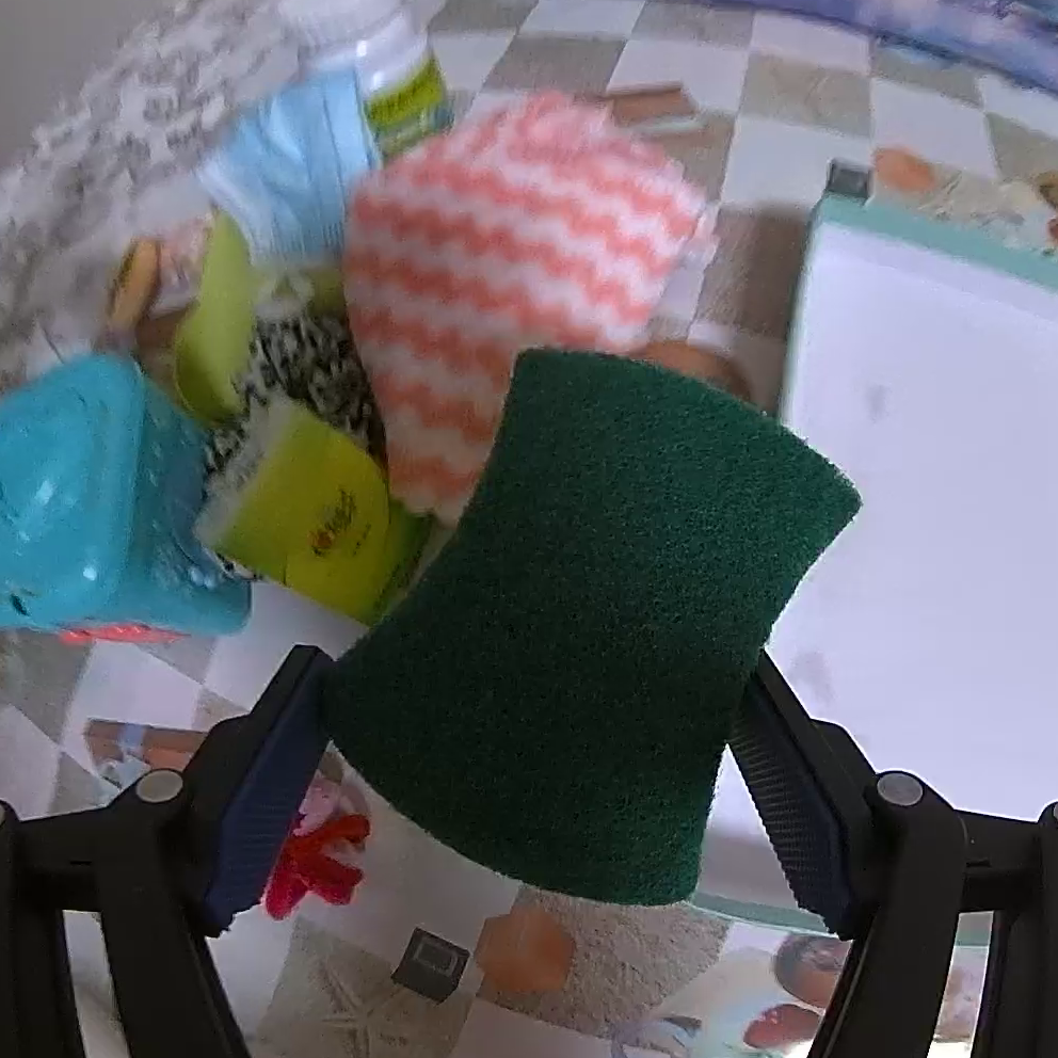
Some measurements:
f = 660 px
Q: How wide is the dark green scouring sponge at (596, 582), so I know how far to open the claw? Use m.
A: 0.058 m, roughly.
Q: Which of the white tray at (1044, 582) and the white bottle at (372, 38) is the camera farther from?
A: The white bottle lies farther out.
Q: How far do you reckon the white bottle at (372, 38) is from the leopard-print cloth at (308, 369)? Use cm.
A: Estimated: 13.6 cm.
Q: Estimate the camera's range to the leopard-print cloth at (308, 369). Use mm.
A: The camera is 213 mm from the leopard-print cloth at (308, 369).
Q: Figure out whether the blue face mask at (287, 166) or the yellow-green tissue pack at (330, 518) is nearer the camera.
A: The yellow-green tissue pack.
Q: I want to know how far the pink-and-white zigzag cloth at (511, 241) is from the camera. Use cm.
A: Roughly 18.3 cm.
